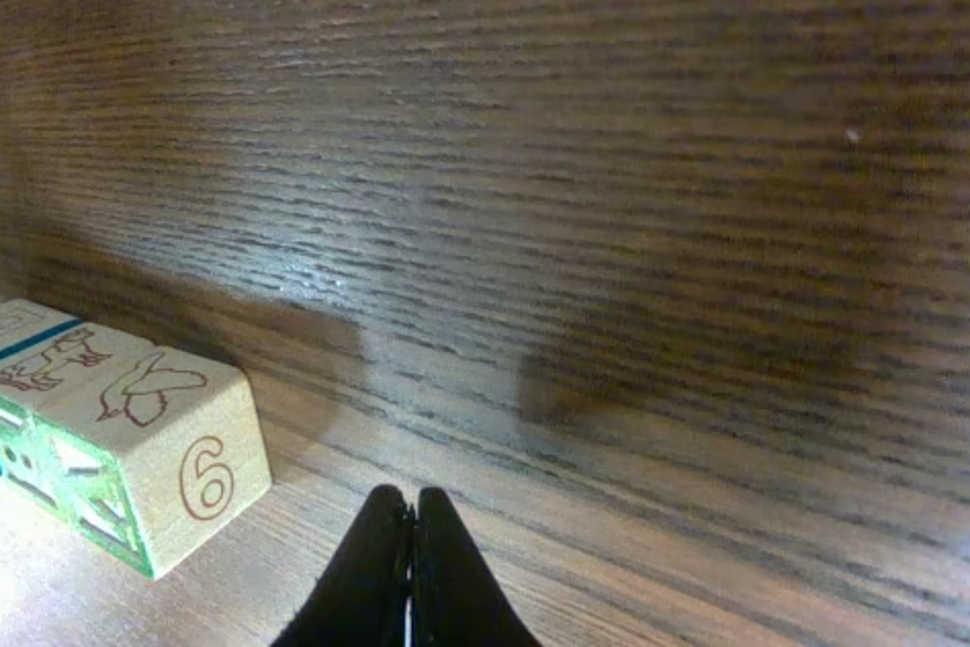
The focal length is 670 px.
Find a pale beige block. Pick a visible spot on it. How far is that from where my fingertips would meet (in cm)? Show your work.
Where the fingertips would meet: pixel (404, 520), depth ≈ 9.5 cm
Pale beige block: pixel (168, 414), depth ≈ 11.7 cm
Ahead = object depth - fingertip depth = 11.7 - 9.5 = 2.2 cm
Right of the fingertips ≈ -4.2 cm
Down from the fingertips ≈ -1.0 cm
Straight-line distance = √(ahead² + right² + down²) = √(2.2² + (-4.2)² + (-1.0)²) = 4.8 cm
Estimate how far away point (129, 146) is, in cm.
13.1
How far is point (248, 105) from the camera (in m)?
0.108
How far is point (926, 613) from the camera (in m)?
0.074
